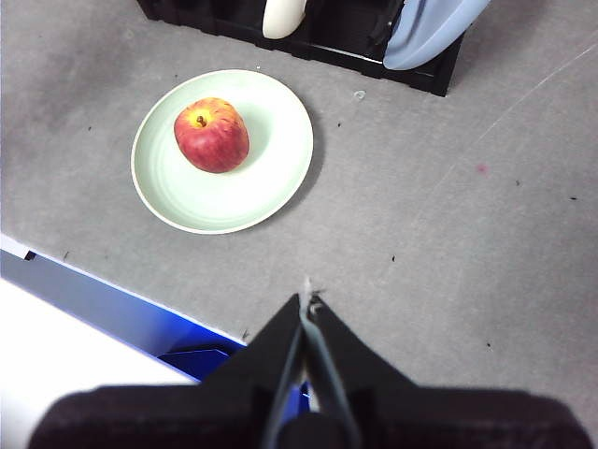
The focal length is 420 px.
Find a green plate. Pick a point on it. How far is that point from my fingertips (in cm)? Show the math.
Where the fingertips would meet: pixel (306, 304), depth: about 13.4 cm
Green plate: pixel (198, 201), depth: about 45.7 cm
Ahead = object depth - fingertip depth = 45.7 - 13.4 = 32.3 cm
Right of the fingertips: about -11.7 cm
Down from the fingertips: about -4.9 cm
Total distance = sqrt(ahead^2 + right^2 + down^2) = sqrt(32.3^2 + (-11.7)^2 + (-4.9)^2) = 34.7 cm
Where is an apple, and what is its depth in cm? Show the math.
Location: (210, 131)
Edge pixels: (191, 105), (233, 168)
Span in pixels = sqrt((233 - 191)^2 + (168 - 105)^2) = 76 px
Actual span: about 7.4 cm
Distance from the camera = focal length * actual span / span in pixels = 420 * 7.4 / 76 = 40.9 cm
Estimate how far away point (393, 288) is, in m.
0.409
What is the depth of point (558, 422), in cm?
5.4
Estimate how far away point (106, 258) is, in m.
0.450
